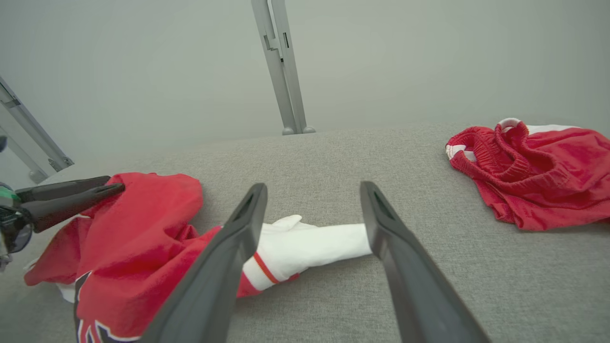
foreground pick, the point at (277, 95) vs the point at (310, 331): the point at (310, 331)
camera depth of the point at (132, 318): 6 inches
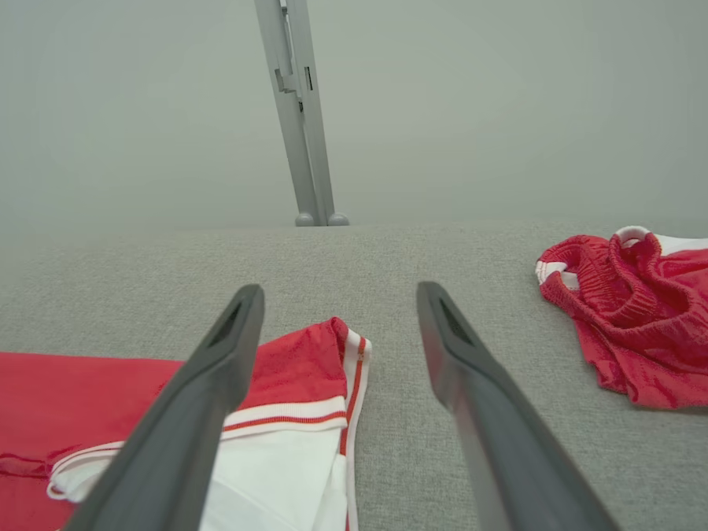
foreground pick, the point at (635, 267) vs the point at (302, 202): the point at (635, 267)
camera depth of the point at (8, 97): 28 inches
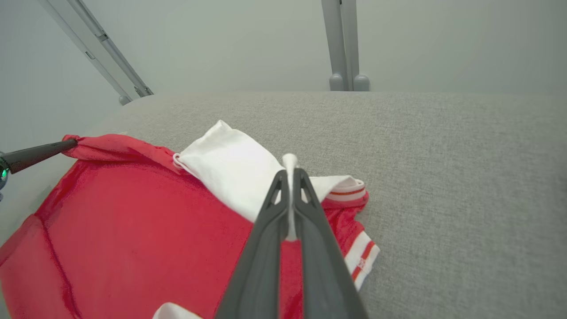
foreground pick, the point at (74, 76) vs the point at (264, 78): the point at (264, 78)
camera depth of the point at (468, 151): 7 inches
